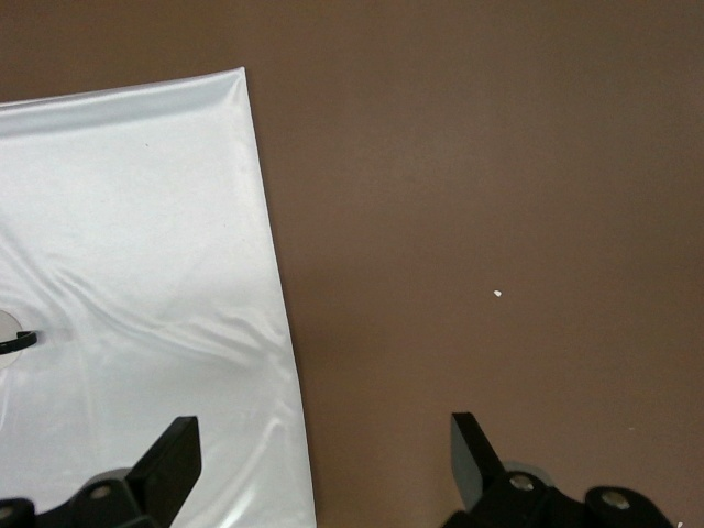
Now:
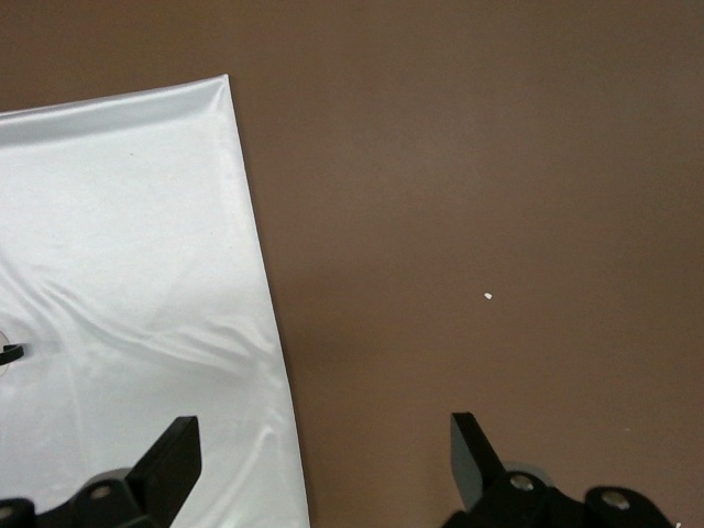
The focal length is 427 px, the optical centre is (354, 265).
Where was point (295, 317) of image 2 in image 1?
[305, 310]
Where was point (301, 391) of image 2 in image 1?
[310, 383]
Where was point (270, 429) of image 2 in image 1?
[278, 421]
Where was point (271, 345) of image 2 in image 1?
[281, 338]
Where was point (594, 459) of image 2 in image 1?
[598, 457]
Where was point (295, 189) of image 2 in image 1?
[308, 183]
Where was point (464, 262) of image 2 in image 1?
[475, 259]
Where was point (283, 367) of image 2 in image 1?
[292, 360]
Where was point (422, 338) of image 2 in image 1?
[431, 334]
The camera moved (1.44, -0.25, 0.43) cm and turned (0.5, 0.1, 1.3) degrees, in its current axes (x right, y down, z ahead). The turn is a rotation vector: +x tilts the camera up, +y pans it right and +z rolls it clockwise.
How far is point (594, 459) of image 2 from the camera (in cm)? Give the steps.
Match in image 1: (598, 457)
Lens distortion: small
Corrected for the turn = (598, 457) rotated by (-0.5, -0.1, -1.3) degrees = (602, 456)
Shift in x = 602 - 594 = 8 px, too small to triangulate
Depth by eye ≈ 62.5 cm
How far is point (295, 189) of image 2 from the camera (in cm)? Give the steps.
Match in image 1: (308, 183)
Lens distortion: small
Corrected for the turn = (308, 183) rotated by (-0.5, -0.1, -1.3) degrees = (306, 188)
Shift in x = 306 - 295 = 11 px
Pixels from centre = 306 - 354 = -48 px
Depth = (focal length * move right - pixels from centre * move ahead) / shift = (427 * 1.44 - (-48) * 0.43) / 11 = (614.88 - (-20.64)) / 11 = 635.52 / 11 = 57.8 cm
